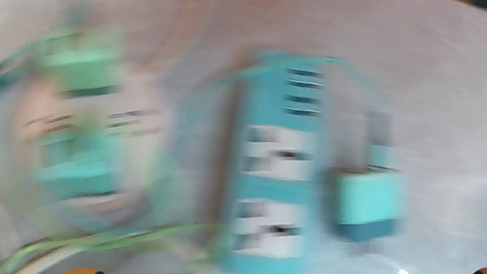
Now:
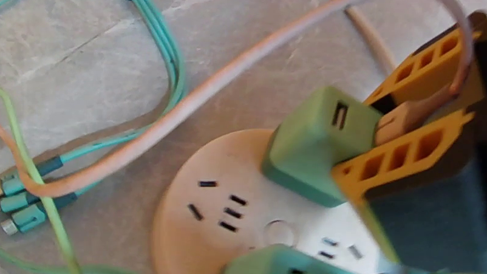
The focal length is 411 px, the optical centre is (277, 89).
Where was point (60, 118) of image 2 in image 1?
[1, 42]
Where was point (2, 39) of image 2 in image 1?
out of view
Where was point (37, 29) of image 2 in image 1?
out of view
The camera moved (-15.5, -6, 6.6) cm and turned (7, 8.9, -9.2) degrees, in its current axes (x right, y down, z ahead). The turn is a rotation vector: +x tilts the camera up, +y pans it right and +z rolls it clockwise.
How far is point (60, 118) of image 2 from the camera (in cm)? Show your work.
In image 1: (1, 42)
Lens distortion: too large to triangulate
Depth by eye ≈ 17.5 cm
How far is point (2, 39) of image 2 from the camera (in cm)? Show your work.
In image 1: out of view, so can't triangulate
Depth by eye ≈ 17.8 cm
